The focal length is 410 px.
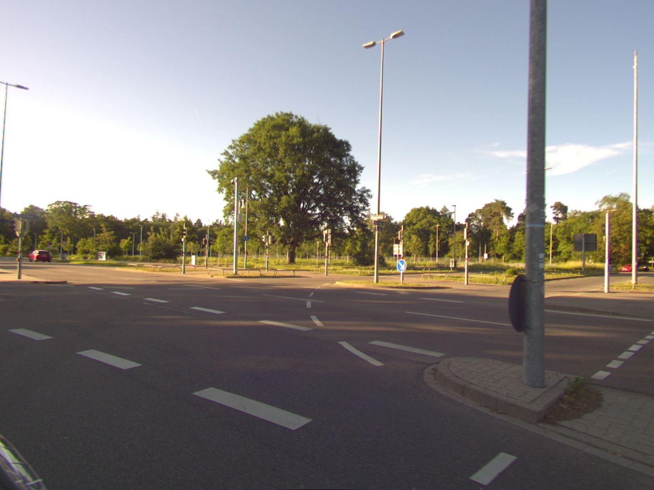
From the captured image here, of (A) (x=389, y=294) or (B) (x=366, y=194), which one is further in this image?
(B) (x=366, y=194)

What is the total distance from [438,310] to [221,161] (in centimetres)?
5024

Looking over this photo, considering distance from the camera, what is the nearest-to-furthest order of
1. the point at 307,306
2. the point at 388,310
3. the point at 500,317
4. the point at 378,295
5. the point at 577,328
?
the point at 577,328, the point at 500,317, the point at 388,310, the point at 307,306, the point at 378,295

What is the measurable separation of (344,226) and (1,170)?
127 feet

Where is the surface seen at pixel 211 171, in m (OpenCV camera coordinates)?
(-15.58, -9.68, 54.85)

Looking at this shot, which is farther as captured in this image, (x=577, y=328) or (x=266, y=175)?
(x=266, y=175)

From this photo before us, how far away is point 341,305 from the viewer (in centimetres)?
1166

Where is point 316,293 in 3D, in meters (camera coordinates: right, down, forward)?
(-0.41, 1.74, 15.07)

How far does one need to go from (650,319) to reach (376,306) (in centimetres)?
648

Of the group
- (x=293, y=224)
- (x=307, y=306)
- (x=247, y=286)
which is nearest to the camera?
(x=307, y=306)

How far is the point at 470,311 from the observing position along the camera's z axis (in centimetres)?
1044

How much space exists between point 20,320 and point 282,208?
38080 mm

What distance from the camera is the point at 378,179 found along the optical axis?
804 inches

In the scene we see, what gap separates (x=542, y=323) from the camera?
890 cm

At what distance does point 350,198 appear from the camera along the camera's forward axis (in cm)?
5217

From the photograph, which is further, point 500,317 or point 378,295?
point 378,295

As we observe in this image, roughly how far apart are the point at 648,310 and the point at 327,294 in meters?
9.47

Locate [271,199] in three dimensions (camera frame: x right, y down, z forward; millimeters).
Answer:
(-6637, -5293, 48468)

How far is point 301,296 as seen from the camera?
1417cm

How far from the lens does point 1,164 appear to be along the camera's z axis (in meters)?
26.4

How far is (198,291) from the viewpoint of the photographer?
15.7 metres

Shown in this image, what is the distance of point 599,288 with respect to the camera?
21.3 metres

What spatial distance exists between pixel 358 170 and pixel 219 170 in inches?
742
